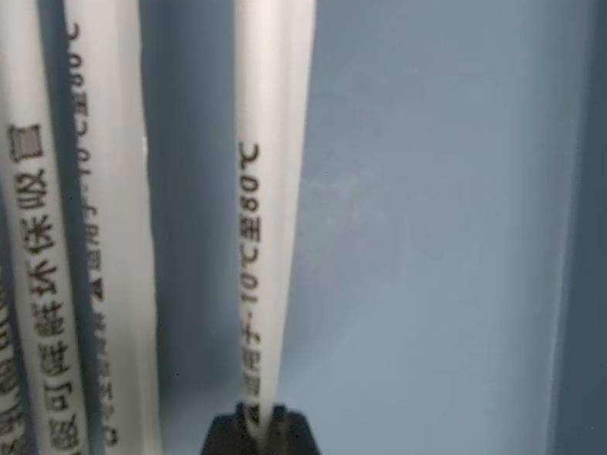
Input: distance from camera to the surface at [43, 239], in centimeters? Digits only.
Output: 8.4
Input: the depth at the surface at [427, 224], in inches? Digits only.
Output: 4.5
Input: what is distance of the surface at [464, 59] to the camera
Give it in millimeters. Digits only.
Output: 106
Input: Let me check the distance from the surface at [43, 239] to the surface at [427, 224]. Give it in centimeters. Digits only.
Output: 7.6
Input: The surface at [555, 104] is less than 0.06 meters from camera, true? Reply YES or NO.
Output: NO.
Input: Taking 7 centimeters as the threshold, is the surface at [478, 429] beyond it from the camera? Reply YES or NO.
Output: YES.
